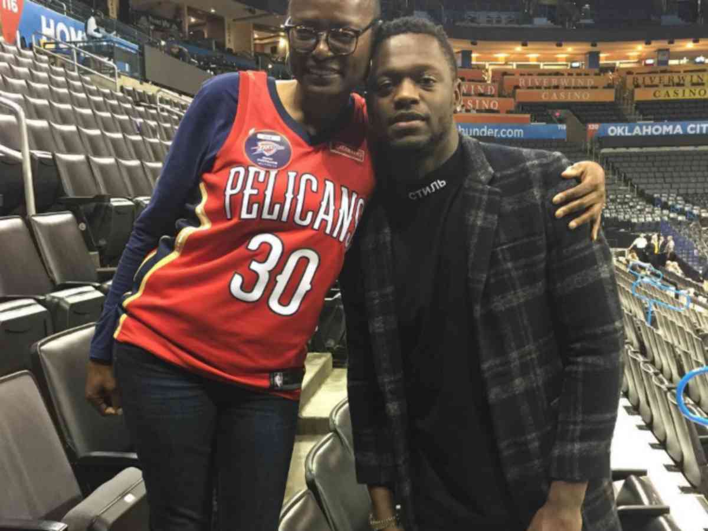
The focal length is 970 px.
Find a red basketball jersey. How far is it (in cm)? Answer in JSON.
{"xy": [252, 248], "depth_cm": 173.4}
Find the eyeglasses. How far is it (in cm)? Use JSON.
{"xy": [331, 36], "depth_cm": 175.6}
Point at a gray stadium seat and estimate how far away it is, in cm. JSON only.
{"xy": [77, 410], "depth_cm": 223.5}
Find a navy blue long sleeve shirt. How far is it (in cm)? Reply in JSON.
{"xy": [172, 192], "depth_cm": 178.5}
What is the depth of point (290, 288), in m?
1.754
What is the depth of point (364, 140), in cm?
187.4
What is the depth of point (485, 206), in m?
1.757
